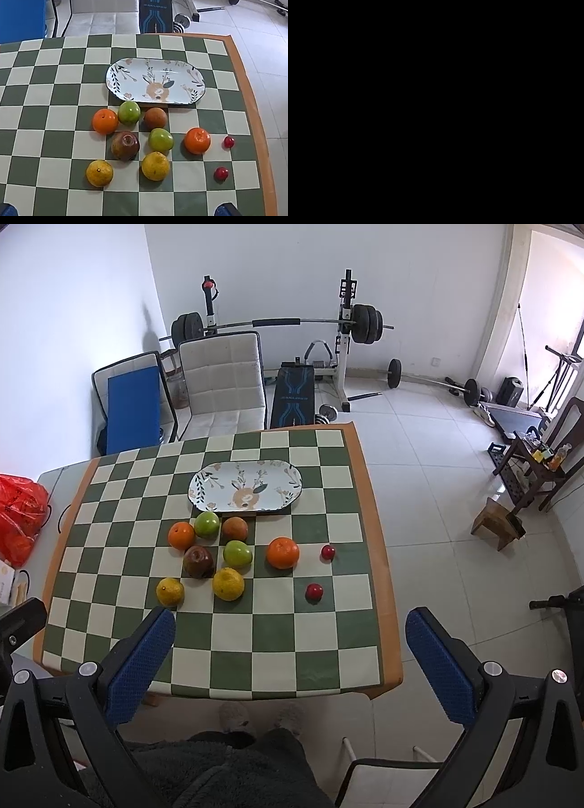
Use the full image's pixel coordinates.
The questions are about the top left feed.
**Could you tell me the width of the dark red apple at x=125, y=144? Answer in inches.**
2.6

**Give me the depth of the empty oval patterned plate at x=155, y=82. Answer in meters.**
0.666

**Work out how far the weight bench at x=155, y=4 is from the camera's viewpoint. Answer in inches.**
69.2

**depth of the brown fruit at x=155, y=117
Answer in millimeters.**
565

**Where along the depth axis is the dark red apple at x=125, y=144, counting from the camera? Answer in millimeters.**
529

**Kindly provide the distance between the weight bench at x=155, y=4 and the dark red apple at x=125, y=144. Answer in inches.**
66.6

